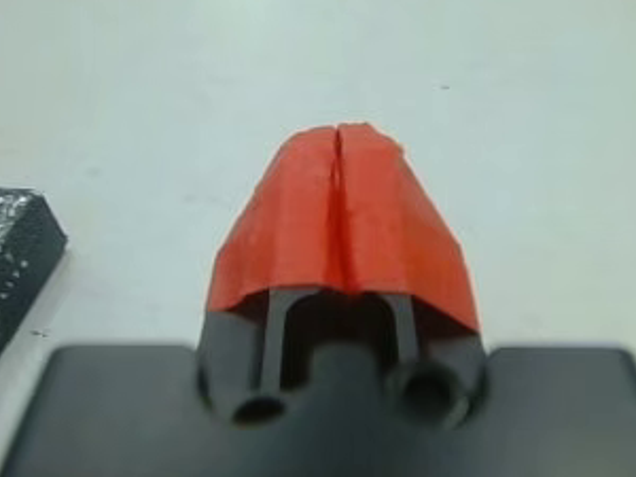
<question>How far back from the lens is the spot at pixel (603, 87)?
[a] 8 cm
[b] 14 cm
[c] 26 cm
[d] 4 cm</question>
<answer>[c] 26 cm</answer>
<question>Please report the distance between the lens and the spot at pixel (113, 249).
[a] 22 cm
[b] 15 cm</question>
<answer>[a] 22 cm</answer>
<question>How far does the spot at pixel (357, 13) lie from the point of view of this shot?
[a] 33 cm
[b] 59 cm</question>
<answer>[a] 33 cm</answer>
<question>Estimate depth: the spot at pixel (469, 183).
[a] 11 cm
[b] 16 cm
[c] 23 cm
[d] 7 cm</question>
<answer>[c] 23 cm</answer>
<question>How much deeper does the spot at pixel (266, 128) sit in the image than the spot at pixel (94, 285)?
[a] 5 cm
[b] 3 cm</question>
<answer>[a] 5 cm</answer>
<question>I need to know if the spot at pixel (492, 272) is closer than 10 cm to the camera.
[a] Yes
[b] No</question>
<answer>[b] No</answer>
